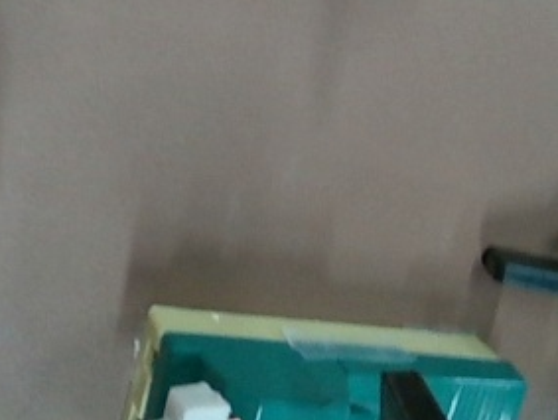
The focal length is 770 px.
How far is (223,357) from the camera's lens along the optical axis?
0.212 meters

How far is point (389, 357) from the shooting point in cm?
23.9

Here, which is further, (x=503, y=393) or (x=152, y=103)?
(x=503, y=393)

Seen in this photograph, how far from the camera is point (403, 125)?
0.239 metres

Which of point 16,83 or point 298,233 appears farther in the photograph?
point 298,233

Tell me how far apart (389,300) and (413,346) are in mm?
16

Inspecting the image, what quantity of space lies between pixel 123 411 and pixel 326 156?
0.322ft

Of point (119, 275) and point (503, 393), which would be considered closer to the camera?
point (119, 275)

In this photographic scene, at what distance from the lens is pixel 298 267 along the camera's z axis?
0.242m

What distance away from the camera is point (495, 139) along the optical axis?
25.3cm

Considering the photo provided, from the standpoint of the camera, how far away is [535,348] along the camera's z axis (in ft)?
0.950

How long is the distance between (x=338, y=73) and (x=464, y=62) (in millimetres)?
43

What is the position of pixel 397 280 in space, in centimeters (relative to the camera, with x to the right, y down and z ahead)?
(3.8, 2.2, 25.7)

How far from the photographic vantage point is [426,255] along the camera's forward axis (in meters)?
0.258

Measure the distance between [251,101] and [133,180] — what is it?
0.040 meters

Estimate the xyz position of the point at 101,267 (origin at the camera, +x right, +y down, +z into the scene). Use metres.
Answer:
(-0.051, 0.016, 0.218)

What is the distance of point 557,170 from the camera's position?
0.267m

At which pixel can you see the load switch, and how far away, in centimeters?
(332, 413), 20.8 centimeters
